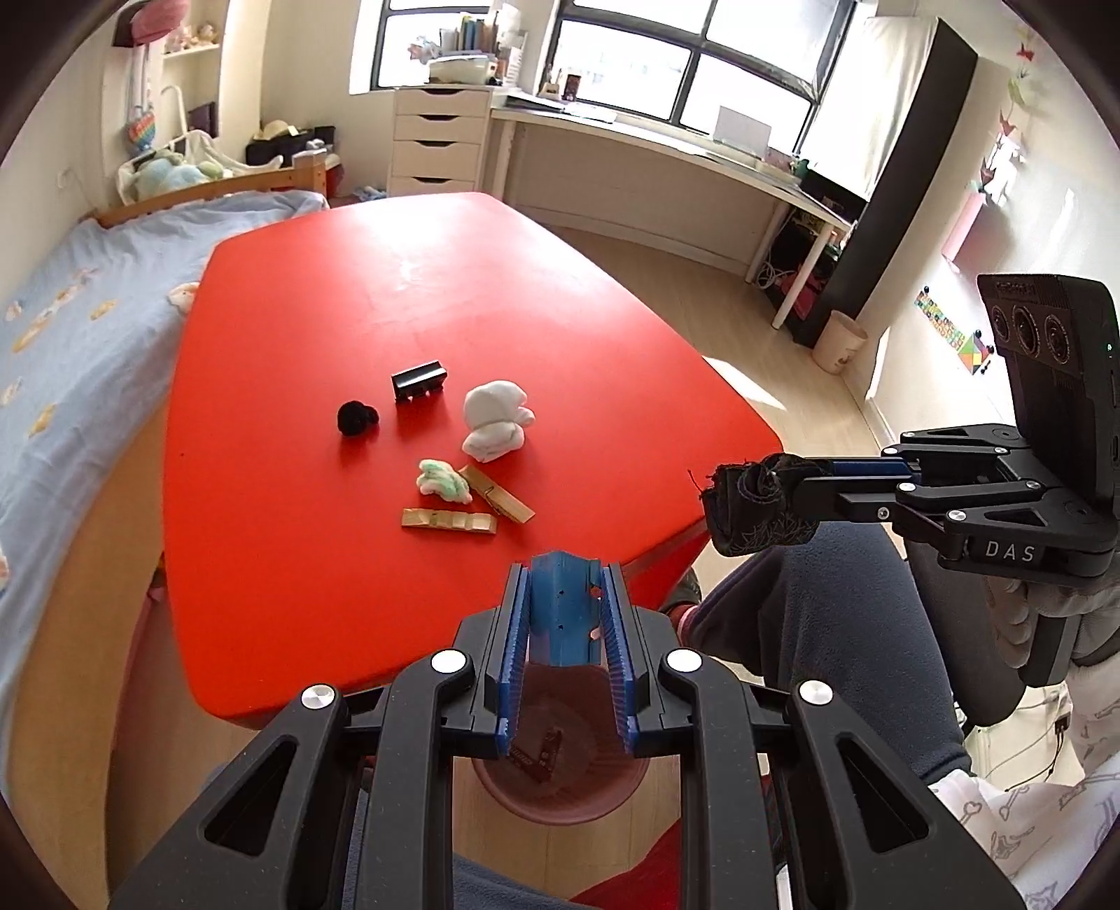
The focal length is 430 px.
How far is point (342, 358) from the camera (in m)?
0.34
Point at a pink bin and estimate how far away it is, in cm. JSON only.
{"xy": [560, 778], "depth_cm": 52.8}
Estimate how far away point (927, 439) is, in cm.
15.5
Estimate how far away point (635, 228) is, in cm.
187.0
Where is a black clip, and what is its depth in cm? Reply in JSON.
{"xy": [417, 379], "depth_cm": 30.4}
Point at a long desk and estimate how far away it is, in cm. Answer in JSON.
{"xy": [666, 148], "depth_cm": 111.0}
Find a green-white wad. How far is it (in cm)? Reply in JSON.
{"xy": [440, 479], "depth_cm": 26.0}
